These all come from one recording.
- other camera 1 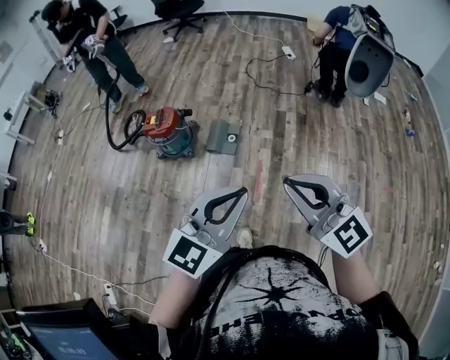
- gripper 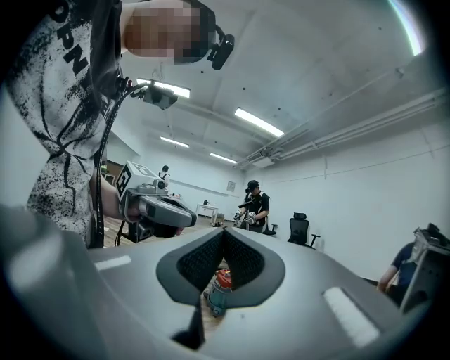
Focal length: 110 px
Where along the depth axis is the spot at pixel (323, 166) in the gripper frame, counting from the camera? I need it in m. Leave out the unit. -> 2.38
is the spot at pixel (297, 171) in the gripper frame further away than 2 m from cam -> Yep.
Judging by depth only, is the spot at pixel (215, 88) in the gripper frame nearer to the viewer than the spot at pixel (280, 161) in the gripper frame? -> Yep.
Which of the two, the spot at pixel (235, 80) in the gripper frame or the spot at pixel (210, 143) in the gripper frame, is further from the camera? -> spot at pixel (210, 143) in the gripper frame
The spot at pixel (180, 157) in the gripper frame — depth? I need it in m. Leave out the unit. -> 6.08
